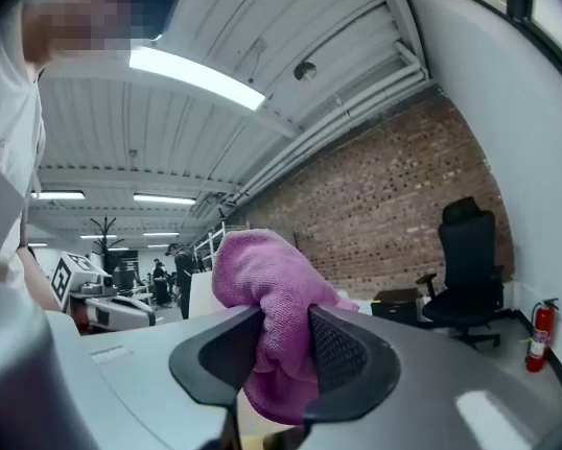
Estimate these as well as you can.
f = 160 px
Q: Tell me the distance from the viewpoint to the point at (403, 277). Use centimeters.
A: 138.8cm, roughly.
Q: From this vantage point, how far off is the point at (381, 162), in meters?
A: 1.569m, roughly.
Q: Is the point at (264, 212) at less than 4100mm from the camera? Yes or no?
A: yes
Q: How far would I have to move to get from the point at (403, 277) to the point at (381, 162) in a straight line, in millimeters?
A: Looks like 1313mm.
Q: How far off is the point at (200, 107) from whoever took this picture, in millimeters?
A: It's roughly 1487mm from the lens.
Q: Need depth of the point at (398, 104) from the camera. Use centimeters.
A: Estimated at 133.9cm.
